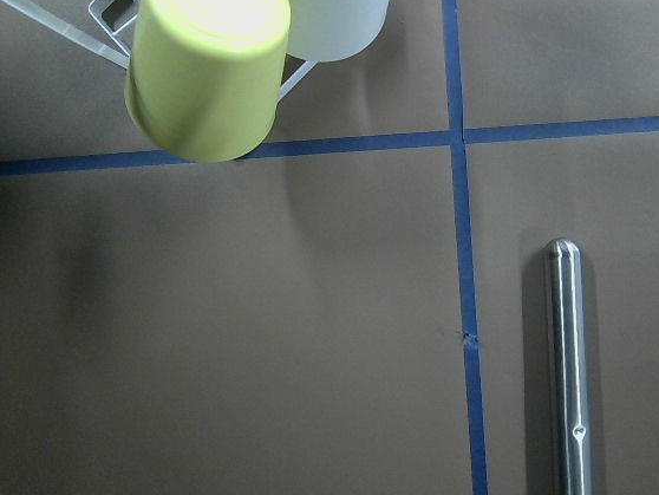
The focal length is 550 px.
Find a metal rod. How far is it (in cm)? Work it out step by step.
Pixel: (562, 253)
Edges: (554, 367), (586, 366)
Apparent size = √((586 − 554)² + (367 − 366)²) = 32 px
Physical size ≈ 1.9 cm
Depth = focal length × physical size ÷ apparent size = 550 × 1.9 ÷ 32 = 32.7 cm
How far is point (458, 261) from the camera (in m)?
0.362
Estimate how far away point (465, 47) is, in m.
0.363
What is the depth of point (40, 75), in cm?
37.1
